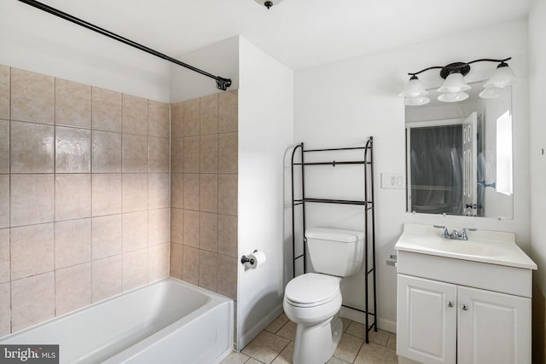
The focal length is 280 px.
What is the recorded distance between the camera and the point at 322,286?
74.7 inches

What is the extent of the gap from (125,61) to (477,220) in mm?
2773

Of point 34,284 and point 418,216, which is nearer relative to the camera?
point 34,284

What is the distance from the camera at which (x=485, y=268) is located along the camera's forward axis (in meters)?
1.49

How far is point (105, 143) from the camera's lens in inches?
76.5

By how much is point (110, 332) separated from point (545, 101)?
2993mm

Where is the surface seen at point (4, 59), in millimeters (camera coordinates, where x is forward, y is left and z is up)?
(1521, 1478, 677)

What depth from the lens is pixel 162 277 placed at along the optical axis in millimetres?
2340

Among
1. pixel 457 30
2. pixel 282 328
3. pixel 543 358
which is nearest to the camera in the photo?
pixel 543 358

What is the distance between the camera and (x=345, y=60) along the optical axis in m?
2.35

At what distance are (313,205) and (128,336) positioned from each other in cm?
176

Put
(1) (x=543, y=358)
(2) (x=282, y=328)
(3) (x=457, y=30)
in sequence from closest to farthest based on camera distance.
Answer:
(1) (x=543, y=358) < (3) (x=457, y=30) < (2) (x=282, y=328)

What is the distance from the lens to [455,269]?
1564 mm

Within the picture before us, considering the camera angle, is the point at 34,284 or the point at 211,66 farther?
the point at 211,66

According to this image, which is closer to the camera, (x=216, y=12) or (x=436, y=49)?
(x=216, y=12)

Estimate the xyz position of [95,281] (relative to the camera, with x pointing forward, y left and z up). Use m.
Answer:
(1.91, 1.22, -0.69)

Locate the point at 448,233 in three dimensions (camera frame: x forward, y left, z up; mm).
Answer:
(1912, -1215, -355)

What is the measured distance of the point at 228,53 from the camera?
203 centimetres

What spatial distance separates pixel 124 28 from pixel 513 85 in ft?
8.50

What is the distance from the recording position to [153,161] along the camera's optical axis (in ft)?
7.39

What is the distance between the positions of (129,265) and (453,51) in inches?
112

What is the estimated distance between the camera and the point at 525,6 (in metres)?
1.63

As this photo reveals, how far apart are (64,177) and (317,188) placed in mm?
1887
